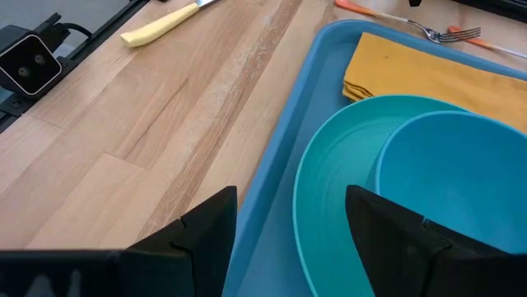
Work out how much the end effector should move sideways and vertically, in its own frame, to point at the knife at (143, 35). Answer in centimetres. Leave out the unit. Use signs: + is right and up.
[-14.8, 7.1]

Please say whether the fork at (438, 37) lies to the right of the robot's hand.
Yes

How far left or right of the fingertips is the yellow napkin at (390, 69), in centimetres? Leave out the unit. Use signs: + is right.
14.2

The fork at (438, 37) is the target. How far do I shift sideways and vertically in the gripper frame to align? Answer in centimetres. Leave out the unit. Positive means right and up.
[23.7, 7.4]

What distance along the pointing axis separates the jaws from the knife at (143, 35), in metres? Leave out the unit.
0.232

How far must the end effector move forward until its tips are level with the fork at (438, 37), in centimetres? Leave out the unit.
31.4

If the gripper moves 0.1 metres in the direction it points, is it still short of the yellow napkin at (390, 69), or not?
Yes

